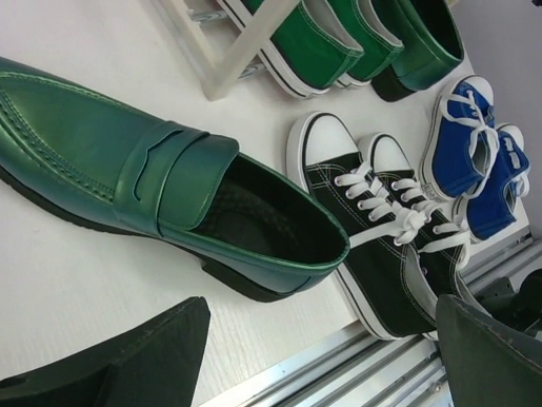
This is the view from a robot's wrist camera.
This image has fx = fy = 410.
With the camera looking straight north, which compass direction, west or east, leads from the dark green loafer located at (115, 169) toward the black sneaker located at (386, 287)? east
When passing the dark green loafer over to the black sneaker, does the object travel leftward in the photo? no
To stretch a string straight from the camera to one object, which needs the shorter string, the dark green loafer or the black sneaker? the dark green loafer
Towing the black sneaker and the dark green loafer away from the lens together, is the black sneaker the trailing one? no
